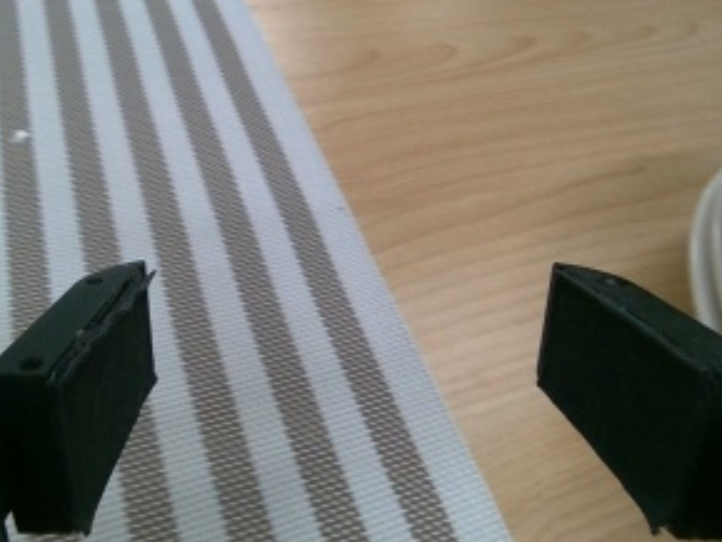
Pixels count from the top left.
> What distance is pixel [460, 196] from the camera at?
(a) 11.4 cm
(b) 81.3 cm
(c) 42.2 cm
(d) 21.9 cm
(d)
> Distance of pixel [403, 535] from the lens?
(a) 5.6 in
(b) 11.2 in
(a)
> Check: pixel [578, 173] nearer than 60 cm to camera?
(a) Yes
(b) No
(a)
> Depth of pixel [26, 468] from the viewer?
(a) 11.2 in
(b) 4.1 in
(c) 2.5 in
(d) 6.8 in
(c)
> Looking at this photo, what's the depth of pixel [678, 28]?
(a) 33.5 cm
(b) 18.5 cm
(a)
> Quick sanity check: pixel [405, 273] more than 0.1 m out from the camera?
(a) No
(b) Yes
(b)
